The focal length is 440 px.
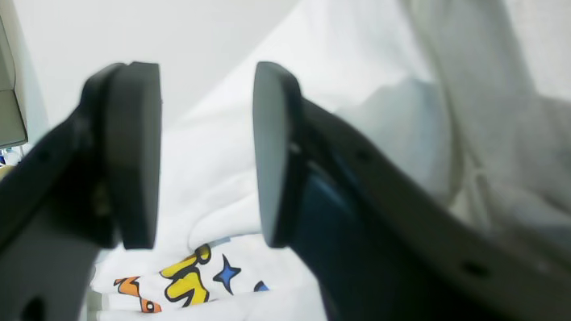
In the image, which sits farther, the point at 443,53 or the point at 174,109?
the point at 174,109

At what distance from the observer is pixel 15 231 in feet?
0.199

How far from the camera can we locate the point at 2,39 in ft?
2.143

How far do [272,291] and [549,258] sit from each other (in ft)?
0.456

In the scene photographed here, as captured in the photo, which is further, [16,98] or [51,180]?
[16,98]

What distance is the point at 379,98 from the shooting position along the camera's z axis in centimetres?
17.4

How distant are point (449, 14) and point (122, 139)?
0.118 meters

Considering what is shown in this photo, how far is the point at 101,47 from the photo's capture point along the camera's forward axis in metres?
0.378

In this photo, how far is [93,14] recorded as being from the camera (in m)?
0.380

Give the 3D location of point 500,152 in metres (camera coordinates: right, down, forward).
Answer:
(0.067, -0.003, 0.150)

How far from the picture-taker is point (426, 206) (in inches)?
2.82

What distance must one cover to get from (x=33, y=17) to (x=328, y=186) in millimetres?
596

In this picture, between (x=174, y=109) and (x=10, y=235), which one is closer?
(x=10, y=235)

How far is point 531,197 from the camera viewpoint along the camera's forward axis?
0.477 ft

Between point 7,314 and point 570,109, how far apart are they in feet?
0.476

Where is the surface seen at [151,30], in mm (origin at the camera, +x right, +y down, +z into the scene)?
(-97, -94, 302)

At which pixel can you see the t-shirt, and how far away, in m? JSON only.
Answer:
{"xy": [519, 22], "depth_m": 0.137}

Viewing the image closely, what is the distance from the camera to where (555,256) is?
5.73 inches
